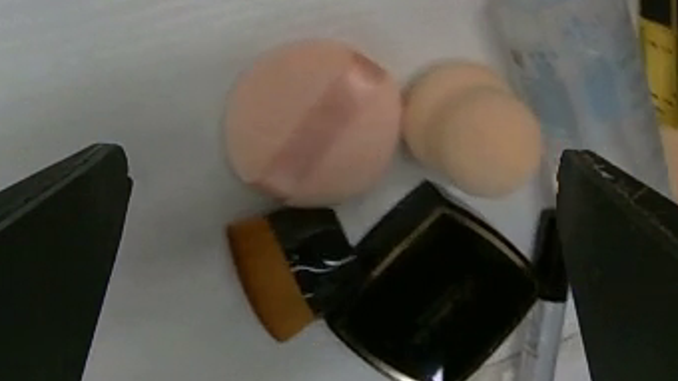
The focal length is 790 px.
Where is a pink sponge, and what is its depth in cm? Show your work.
Position in the image: (312, 110)
Endpoints: (226, 122), (399, 122)
Size in the image = 399 - 226 = 173 px
Real size ~ 5.8 cm
Distance from the camera = focal length * real size / size in the image = 790 * 5.8 / 173 = 26.5 cm
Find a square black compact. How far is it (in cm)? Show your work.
Position in the image: (445, 294)
Endpoints: (373, 364), (488, 223)
Size in the image = sqrt((488 - 373)**2 + (364 - 223)**2) = 182 px
Real size ~ 6.5 cm
Distance from the camera = focal length * real size / size in the image = 790 * 6.5 / 182 = 28.2 cm
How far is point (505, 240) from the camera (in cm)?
28.4
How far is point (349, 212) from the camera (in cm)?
28.2
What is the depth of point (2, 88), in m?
0.236
